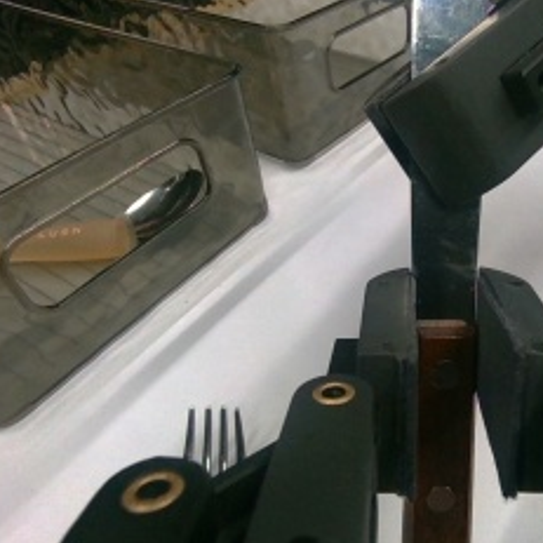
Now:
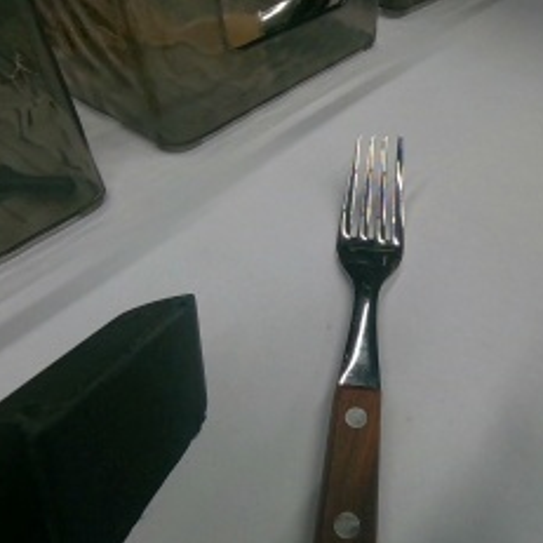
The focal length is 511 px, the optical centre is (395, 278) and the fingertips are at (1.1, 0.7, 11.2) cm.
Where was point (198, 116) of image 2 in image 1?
[11, 390]
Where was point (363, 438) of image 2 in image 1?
out of view
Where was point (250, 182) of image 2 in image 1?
[78, 466]
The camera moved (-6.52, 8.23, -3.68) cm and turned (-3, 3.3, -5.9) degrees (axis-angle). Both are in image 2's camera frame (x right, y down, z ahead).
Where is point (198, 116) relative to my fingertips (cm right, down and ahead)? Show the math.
Match in image 1: (11, 390)
Lens distortion: small
Without the rotation = (11, 390) rotated by (3, -3.3, 5.9) degrees = (-42, 324)
Parallax in x = -42 − 198 = -240 px
Pixels from centre = -42 − 395 = -437 px
Depth = (focal length × move right − pixels from centre × move ahead) / parallax = (511 × (-6.52) − (-437) × (-3.68)) / (-240) = (-3331.72 − 1608.16) / (-240) = -4939.88 / (-240) = 20.6 cm
Right of the camera = (x − centre x) × depth / focal length = (198 − 395) × 20.6 / 511 = -7.9 cm
Down from the camera = (y − centre y) × depth / focal length = (116 − 278) × 20.6 / 511 = -6.5 cm
Offset = (right, down, depth) − fingertips = (-7.9, -6.5, 20.6) − (1.1, 0.7, 11.2) = (-9.0, -7.2, 9.4) cm
Between the fingers? no
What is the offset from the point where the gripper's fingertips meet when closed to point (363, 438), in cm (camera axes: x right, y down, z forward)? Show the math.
Match in image 1: out of view, so can't triangulate
Estimated depth ≈ 13.1 cm
Right of the camera = (x − centre x) × depth / focal length = (363 − 395) × 13.1 / 511 = -0.8 cm
Down from the camera = (y − centre y) × depth / focal length = (438 − 278) × 13.1 / 511 = 4.1 cm
Offset = (right, down, depth) − fingertips = (-0.8, 4.1, 13.1) − (1.1, 0.7, 11.2) = (-1.9, 3.4, 1.9) cm
Between the fingers? no
